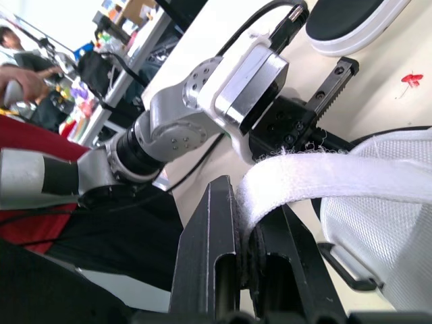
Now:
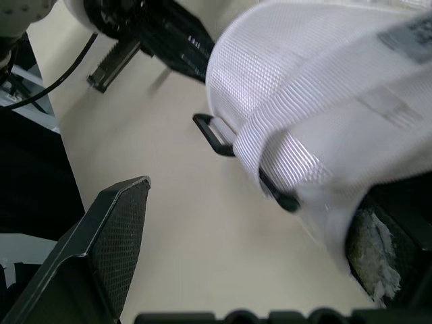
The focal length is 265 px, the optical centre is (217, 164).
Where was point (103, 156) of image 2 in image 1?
hidden
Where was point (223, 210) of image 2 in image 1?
[340, 288]
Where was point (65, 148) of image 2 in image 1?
[183, 213]
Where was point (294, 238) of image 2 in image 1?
out of view
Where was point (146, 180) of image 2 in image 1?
on the gripper
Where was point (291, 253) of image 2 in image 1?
out of view
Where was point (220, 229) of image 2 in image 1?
hidden
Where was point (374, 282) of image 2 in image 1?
on the gripper
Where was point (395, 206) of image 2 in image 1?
on the gripper
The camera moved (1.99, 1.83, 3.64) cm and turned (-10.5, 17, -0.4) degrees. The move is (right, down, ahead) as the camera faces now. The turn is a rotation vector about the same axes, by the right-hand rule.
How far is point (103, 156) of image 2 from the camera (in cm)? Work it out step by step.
In image 1: hidden, so can't triangulate
Estimated depth ≈ 23.3 cm
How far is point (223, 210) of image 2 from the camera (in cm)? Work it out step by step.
In image 1: (340, 288)
Lens distortion: small
With the camera's turn undone = (340, 288) rotated by (10.5, -17, 0.4) degrees = (249, 226)
Parallax in x = 249 - 223 = 26 px
Pixels from centre = 249 - 217 = 32 px
Depth = (focal length × move right - pixels from centre × move ahead) / parallax = (265 × 1.99 - 32 × 3.64) / 26 = (527.35 - 116.48) / 26 = 410.87 / 26 = 15.8 cm
